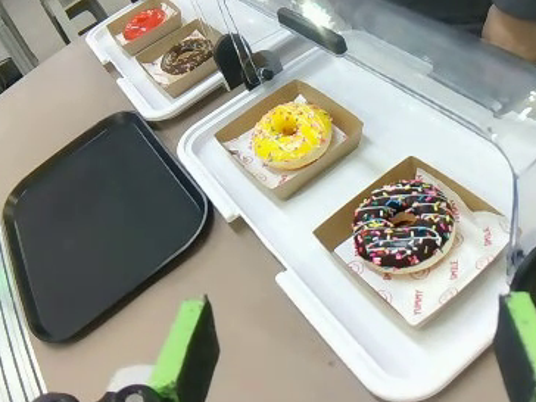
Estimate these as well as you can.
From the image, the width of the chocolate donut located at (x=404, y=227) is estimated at 9cm.
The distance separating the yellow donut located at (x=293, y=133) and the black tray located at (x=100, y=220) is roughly 28cm.
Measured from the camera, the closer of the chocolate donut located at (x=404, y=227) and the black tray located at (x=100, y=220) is the chocolate donut.
